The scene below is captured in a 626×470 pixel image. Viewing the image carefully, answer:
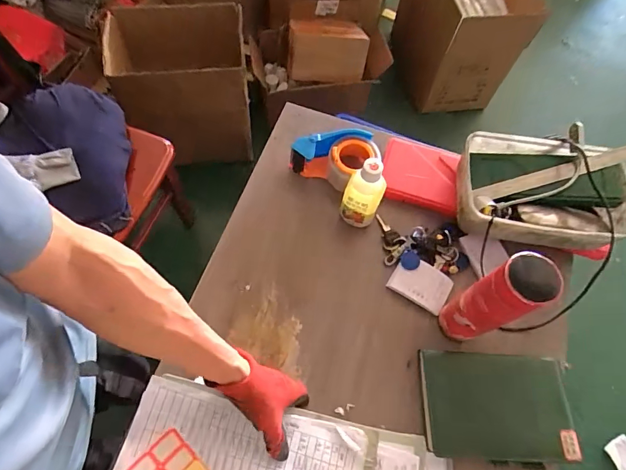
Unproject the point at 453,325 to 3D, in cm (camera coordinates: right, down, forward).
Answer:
(20.7, 13.5, 60.7)

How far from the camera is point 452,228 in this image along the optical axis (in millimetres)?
702

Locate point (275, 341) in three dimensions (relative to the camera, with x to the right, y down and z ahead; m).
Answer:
(-0.059, 0.169, 0.634)

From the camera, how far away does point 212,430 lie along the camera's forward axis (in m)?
0.507

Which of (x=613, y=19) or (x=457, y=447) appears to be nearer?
(x=457, y=447)

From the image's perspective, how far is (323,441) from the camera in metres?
0.529

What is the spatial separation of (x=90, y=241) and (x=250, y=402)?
0.258m

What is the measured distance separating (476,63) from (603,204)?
2.680 feet

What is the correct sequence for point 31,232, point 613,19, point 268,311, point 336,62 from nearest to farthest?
point 31,232 < point 268,311 < point 336,62 < point 613,19

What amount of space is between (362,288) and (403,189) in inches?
7.48

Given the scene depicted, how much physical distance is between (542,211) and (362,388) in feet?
1.308

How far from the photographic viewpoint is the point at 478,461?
569 millimetres

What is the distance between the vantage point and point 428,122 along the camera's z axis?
1612mm

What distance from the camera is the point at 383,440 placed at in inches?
22.57

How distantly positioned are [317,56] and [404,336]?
96.3 centimetres

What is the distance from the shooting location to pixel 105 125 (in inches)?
39.12

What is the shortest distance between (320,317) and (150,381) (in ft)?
0.884

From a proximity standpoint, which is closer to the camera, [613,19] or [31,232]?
[31,232]

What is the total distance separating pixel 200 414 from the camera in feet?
1.673

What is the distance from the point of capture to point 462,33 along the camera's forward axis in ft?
4.009

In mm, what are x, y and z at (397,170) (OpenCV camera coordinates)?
(149, -114, 724)

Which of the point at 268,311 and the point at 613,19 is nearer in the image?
the point at 268,311

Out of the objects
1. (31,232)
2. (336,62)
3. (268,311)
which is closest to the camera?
(31,232)
